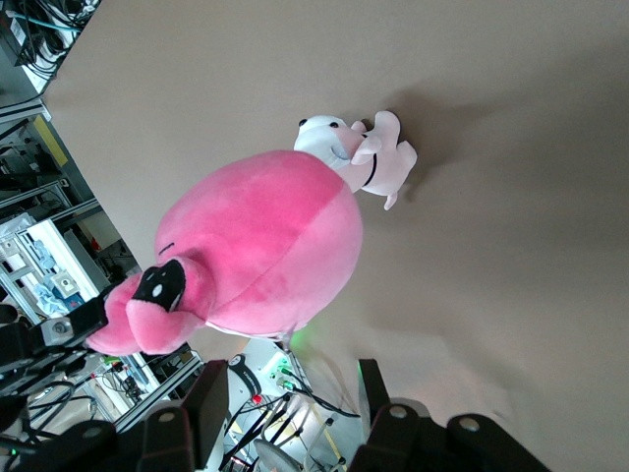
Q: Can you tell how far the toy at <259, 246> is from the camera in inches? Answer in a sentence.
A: It's about 11.0 in away.
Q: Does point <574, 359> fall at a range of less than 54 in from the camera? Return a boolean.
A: True
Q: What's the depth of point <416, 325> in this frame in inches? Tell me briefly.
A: About 29.7 in from the camera.
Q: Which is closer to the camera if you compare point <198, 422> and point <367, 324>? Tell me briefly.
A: Point <198, 422>, by the look of it.
